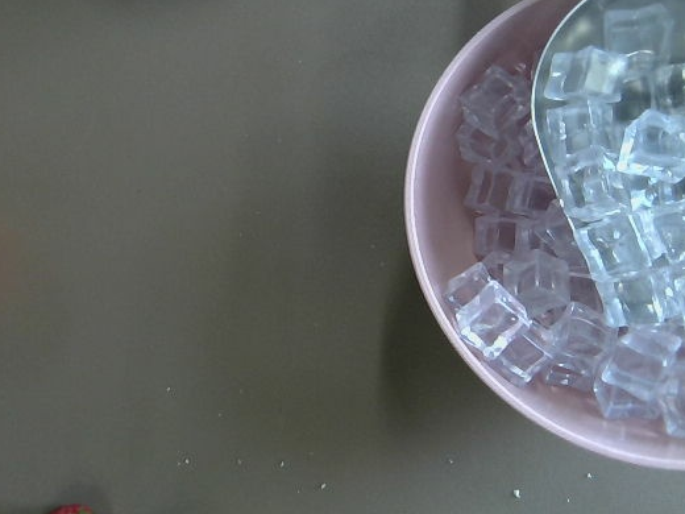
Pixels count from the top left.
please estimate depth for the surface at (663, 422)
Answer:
9.9 inches
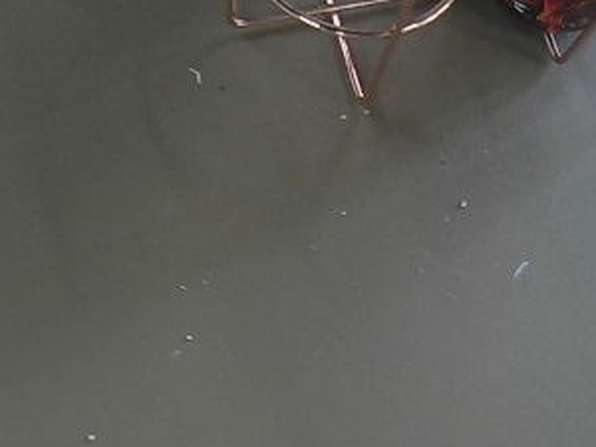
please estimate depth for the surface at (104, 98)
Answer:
15.1 inches
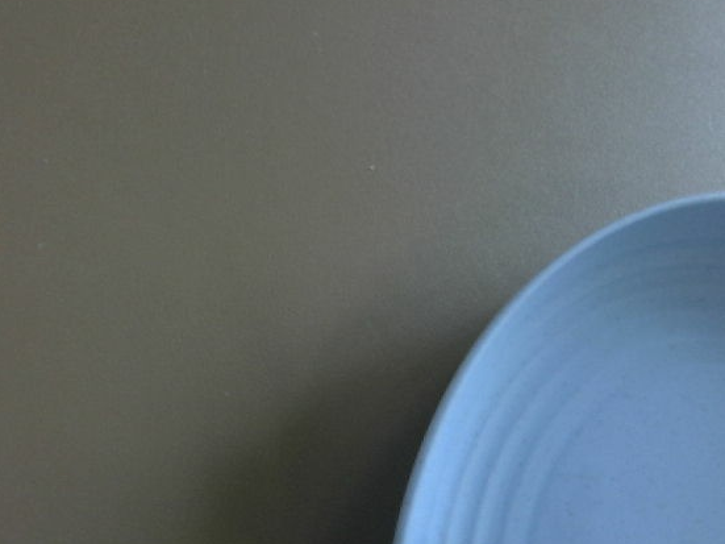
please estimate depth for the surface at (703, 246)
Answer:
6.8 inches
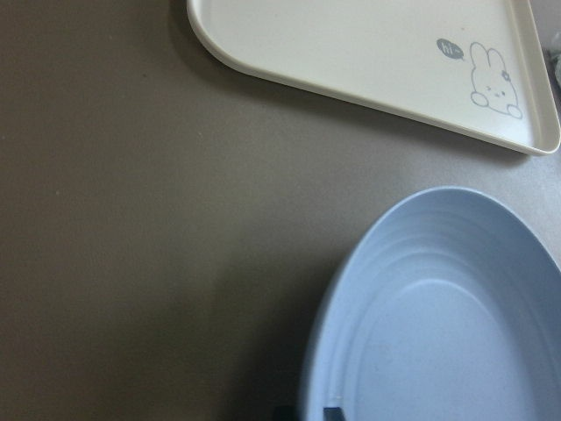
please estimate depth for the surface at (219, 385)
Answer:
6.7 inches
